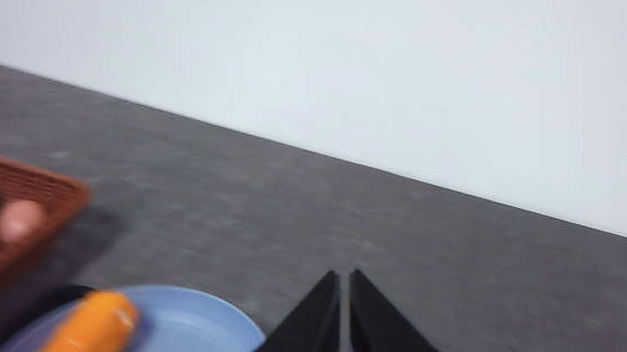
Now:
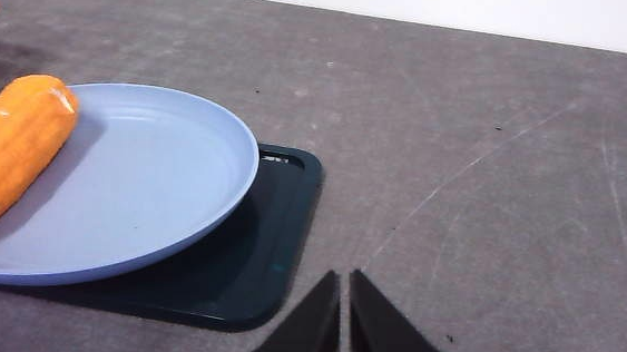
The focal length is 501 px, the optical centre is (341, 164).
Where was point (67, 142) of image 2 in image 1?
[123, 347]
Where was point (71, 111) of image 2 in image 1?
[130, 325]
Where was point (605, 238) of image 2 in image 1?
out of view
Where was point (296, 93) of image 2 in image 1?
hidden
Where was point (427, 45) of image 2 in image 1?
[464, 223]
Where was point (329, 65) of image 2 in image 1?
[366, 247]
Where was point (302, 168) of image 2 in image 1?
out of view
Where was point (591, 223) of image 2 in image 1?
out of view
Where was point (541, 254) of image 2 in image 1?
out of view
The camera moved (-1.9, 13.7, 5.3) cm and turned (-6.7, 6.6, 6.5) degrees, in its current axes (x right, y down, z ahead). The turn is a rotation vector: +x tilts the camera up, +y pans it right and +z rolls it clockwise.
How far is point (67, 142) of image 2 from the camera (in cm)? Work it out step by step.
In image 1: (123, 347)
Lens distortion: small
Without the rotation = (123, 347) rotated by (6.7, -6.6, -6.5) degrees = (81, 318)
Shift in y = 318 − 142 = 176 px
Pixels from centre = 318 − 164 = 154 px
Depth = (focal length × move down − pixels from centre × move ahead) ÷ shift = (501 × 13.7 − 154 × 5.3) ÷ 176 = (6863.7 − 816.2) ÷ 176 = 6047.5 ÷ 176 = 34.4 cm
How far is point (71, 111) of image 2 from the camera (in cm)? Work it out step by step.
In image 1: (130, 325)
Lens distortion: small
Without the rotation = (130, 325) rotated by (6.7, -6.6, -6.5) degrees = (84, 296)
Shift in y = 296 − 111 = 185 px
Pixels from centre = 296 − 164 = 132 px
Depth = (focal length × move down − pixels from centre × move ahead) ÷ shift = (501 × 13.7 − 132 × 5.3) ÷ 185 = (6863.7 − 699.6) ÷ 185 = 6164.1 ÷ 185 = 33.3 cm
